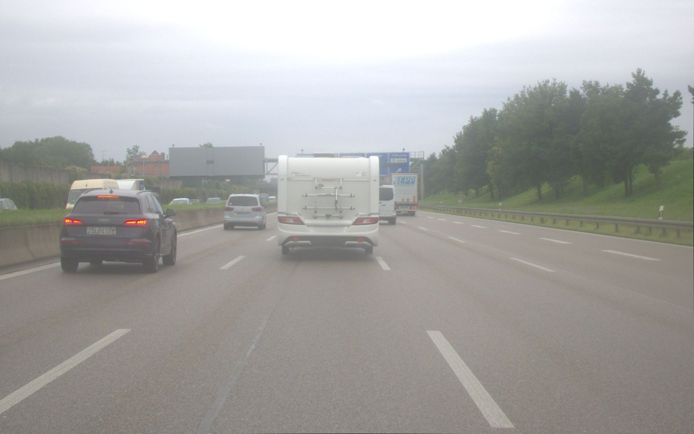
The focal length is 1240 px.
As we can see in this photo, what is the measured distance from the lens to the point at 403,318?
1577cm

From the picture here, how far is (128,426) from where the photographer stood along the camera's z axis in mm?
8316

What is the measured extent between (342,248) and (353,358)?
1986 cm

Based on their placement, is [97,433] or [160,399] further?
[160,399]

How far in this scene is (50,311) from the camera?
53.2 ft

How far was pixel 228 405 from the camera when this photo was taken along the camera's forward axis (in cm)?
931

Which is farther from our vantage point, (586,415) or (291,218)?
(291,218)

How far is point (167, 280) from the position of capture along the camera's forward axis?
22300 mm

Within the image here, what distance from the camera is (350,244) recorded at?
2840 cm

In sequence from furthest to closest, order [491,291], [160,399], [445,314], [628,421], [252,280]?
[252,280] > [491,291] > [445,314] > [160,399] > [628,421]

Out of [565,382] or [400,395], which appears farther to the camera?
[565,382]

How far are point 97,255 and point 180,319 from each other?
6853 mm

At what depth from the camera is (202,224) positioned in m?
58.4

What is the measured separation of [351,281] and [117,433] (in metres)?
14.8

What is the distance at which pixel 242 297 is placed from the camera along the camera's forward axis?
1891 centimetres

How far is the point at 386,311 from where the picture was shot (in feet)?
54.9

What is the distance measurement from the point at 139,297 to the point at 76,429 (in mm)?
10373

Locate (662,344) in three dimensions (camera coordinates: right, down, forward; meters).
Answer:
(3.41, 1.41, 13.31)

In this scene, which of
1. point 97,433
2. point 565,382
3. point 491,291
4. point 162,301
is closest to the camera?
point 97,433

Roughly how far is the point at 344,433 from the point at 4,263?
1780cm

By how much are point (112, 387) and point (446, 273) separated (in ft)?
51.8

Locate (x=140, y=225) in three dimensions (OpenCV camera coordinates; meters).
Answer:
(-3.67, 0.22, 22.28)

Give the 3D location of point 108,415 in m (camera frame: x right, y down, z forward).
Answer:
(-1.68, 1.43, 8.81)
